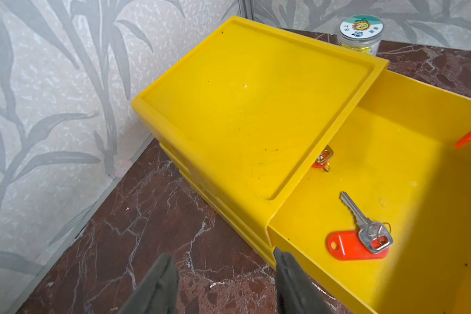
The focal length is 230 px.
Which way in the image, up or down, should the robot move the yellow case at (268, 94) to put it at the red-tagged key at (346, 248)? down
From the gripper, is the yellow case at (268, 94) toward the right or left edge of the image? right
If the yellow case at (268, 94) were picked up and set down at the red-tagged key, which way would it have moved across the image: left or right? right
